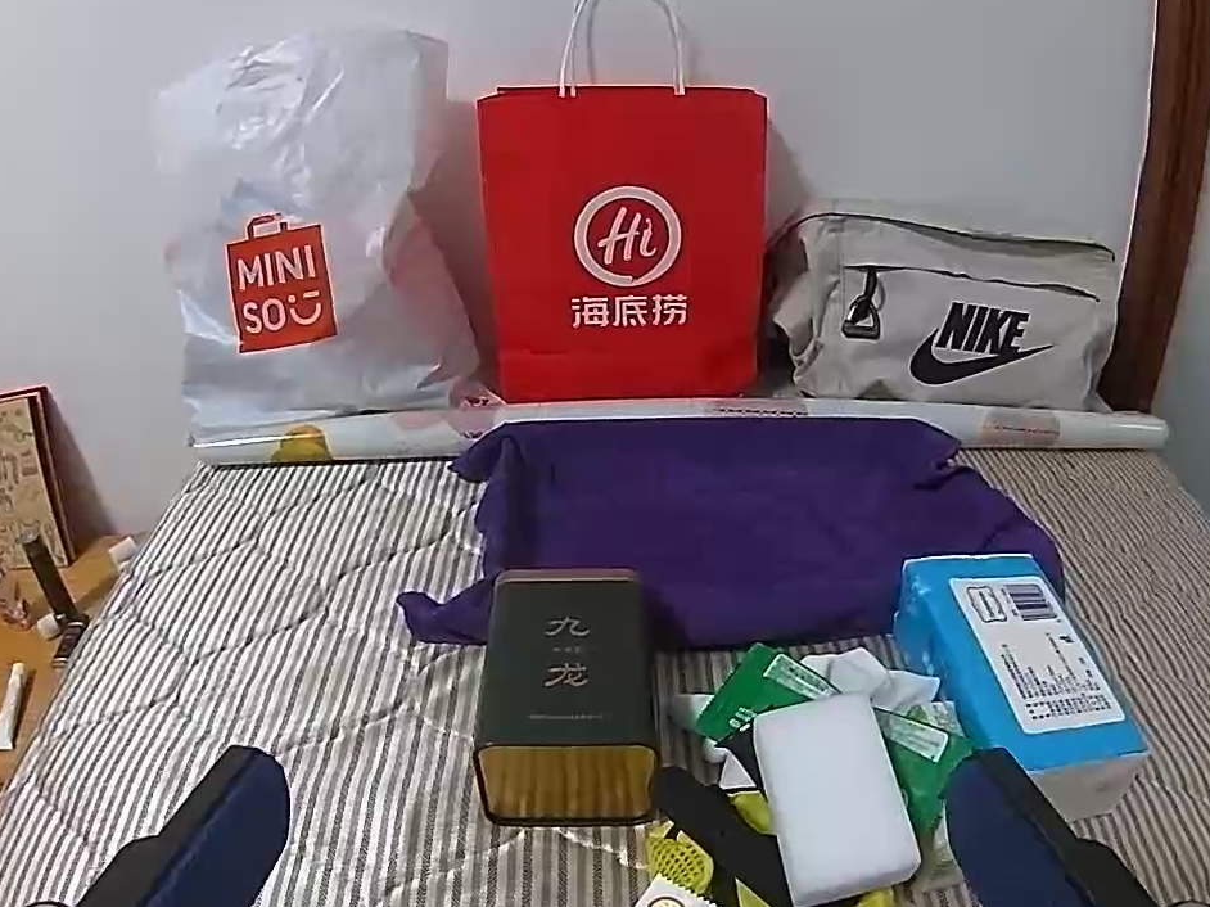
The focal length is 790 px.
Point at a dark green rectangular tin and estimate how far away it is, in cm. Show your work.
Pixel: (564, 698)
Endpoints: (478, 698), (657, 698)
Size in the image = 657 - 478 = 179 px
Physical size ≈ 8.0 cm
Distance from the camera = focal length × physical size / size in the image = 790 × 8.0 / 179 = 35.3 cm
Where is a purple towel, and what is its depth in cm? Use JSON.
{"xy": [737, 531], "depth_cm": 54.1}
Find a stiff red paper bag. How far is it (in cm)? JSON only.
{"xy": [628, 242], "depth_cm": 60.6}
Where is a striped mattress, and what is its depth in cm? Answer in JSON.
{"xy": [326, 666], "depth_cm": 44.1}
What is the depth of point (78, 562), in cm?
79.6
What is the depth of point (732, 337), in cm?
66.3
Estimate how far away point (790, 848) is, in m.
0.279
